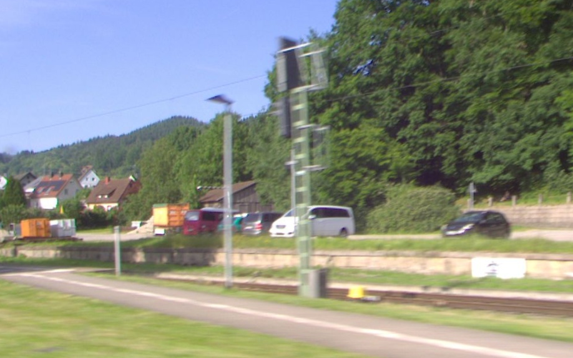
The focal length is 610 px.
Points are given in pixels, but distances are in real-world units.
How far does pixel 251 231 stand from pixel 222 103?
19.1 m

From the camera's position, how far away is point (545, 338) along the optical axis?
25.6ft

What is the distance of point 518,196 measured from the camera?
5588cm

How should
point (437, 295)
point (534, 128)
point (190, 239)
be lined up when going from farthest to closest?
point (534, 128) → point (190, 239) → point (437, 295)

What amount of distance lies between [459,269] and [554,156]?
100 feet

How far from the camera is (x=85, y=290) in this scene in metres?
16.6

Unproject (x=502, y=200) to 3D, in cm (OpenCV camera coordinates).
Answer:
(2035, 183, 5557)

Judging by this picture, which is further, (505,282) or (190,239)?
(190,239)

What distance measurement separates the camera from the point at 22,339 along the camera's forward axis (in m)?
9.76

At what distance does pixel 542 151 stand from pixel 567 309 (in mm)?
38918

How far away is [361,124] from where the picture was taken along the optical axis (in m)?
60.9

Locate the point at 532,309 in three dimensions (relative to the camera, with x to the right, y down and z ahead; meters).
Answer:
(5.91, 3.01, 13.91)

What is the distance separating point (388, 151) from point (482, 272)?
101 feet

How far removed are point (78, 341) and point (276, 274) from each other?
17545mm

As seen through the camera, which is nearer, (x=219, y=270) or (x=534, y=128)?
(x=219, y=270)

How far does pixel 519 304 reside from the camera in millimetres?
15594

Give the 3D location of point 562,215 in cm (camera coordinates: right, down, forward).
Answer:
(2133, 258, 4479)

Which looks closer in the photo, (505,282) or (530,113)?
(505,282)

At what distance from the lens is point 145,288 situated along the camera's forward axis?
16.8 meters

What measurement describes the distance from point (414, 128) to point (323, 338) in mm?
54828

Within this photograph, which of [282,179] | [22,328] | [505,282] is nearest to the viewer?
[22,328]

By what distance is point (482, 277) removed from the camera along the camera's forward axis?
2153cm

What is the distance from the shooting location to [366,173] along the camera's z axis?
165ft
